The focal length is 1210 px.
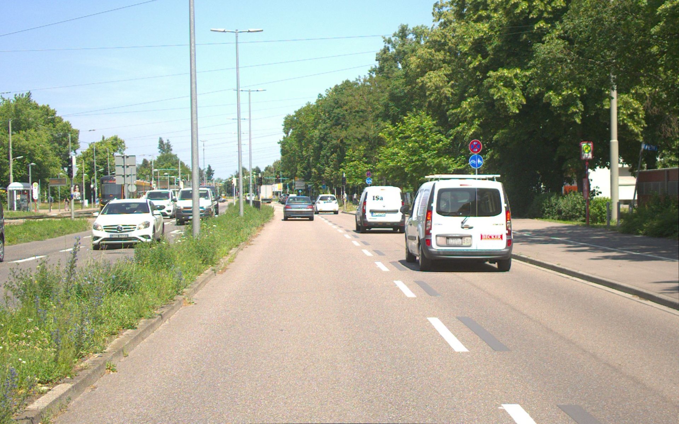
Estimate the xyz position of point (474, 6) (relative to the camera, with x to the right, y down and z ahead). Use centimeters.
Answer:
(809, -1176, 7143)

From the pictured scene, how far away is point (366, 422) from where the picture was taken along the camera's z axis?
26.4 ft

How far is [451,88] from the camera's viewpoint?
259 feet

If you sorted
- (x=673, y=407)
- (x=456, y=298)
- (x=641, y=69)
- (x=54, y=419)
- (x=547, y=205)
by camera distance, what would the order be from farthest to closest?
1. (x=547, y=205)
2. (x=641, y=69)
3. (x=456, y=298)
4. (x=673, y=407)
5. (x=54, y=419)

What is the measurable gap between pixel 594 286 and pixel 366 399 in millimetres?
10893

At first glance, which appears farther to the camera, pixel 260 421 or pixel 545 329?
pixel 545 329

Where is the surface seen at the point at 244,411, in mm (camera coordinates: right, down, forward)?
(-656, 1431, 8554)

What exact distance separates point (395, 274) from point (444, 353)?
35.1 ft

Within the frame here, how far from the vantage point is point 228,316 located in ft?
49.1

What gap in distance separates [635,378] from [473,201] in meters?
12.2

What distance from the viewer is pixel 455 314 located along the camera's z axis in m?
15.0

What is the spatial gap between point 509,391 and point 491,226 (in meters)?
13.0

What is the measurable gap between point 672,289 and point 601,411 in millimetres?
9221

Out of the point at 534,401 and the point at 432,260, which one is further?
the point at 432,260

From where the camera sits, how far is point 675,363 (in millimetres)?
10814

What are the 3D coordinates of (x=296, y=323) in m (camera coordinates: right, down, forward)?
(-0.47, 1.34, 14.04)

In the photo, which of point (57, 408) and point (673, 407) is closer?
point (57, 408)

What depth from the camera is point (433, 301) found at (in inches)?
659

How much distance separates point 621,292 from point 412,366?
27.9 feet

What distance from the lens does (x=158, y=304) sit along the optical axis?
1385 centimetres

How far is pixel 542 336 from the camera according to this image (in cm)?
1286

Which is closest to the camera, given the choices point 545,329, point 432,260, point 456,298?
point 545,329

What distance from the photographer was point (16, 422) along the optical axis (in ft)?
23.6
